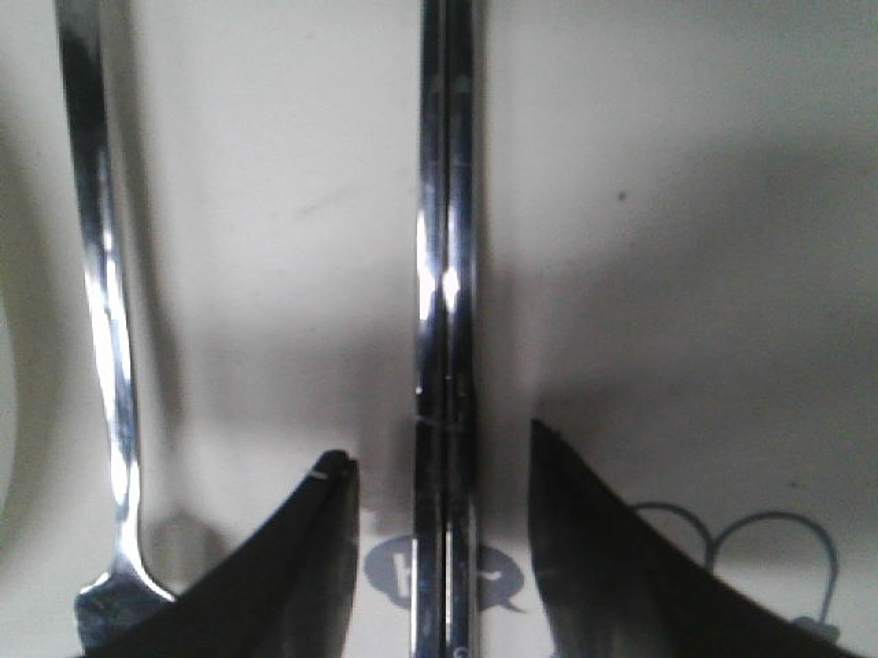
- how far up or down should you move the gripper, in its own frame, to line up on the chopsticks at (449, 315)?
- 28 millimeters up
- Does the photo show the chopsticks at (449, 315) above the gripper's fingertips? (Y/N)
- Y
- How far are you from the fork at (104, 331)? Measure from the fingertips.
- About 72 millimeters
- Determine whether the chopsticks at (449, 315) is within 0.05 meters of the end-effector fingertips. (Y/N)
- Y
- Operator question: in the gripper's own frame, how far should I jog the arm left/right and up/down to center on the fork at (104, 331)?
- 65 millimeters left and 23 millimeters up
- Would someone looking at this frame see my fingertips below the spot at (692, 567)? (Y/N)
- N
